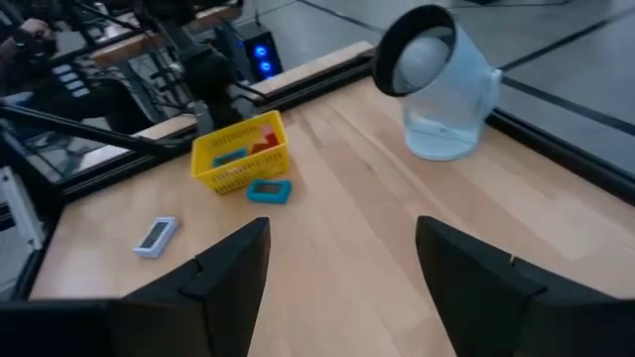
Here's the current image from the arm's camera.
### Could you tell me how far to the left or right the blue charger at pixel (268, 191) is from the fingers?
Left: 8.2 cm

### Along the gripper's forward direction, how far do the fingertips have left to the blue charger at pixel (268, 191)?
34.3 cm

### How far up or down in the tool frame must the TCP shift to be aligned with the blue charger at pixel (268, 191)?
Down: 13.2 cm

